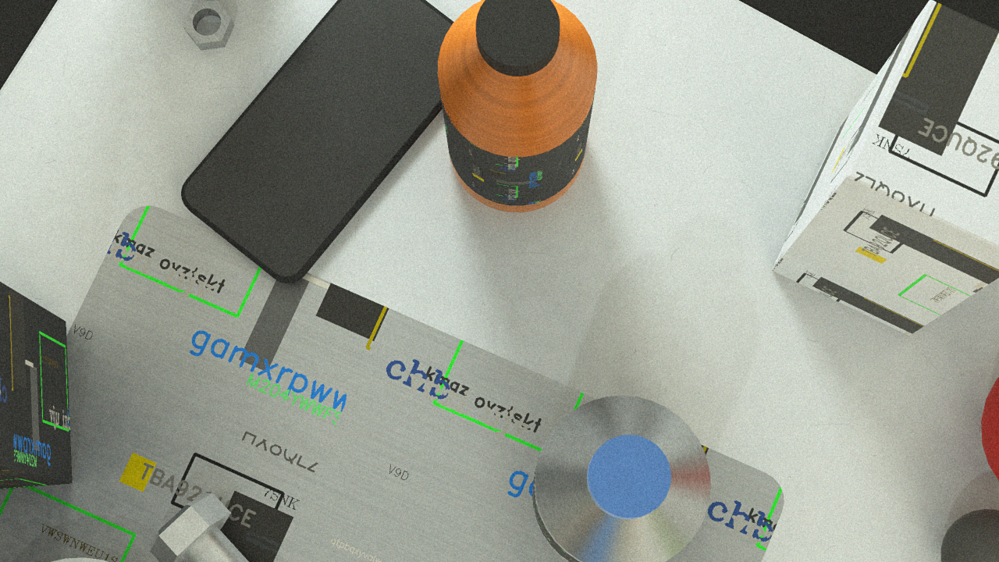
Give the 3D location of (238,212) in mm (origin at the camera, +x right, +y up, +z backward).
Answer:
(-116, 30, -803)

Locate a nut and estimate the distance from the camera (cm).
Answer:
(201,12), 82.1 cm

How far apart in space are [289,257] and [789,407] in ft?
0.75

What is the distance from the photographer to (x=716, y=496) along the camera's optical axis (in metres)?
0.79

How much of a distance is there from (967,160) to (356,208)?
0.29 meters

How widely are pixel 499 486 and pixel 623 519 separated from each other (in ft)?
0.42

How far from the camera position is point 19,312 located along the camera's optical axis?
72.6cm

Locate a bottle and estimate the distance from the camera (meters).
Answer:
(620, 482), 0.654 meters

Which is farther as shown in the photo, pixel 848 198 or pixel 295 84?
pixel 295 84

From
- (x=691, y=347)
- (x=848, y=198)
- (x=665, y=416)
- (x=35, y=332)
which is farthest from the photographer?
(x=691, y=347)

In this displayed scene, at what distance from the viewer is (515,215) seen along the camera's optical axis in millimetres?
811

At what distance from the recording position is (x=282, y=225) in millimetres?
802

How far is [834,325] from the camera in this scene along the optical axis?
2.629ft

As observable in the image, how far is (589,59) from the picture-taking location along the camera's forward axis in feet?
2.26

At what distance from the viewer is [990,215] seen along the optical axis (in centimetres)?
62.0

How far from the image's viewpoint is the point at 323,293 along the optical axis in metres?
0.81

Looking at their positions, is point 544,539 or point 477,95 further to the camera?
point 544,539

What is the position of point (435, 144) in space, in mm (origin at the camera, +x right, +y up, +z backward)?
(-29, 61, -816)

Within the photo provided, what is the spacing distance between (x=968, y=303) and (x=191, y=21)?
36.9cm
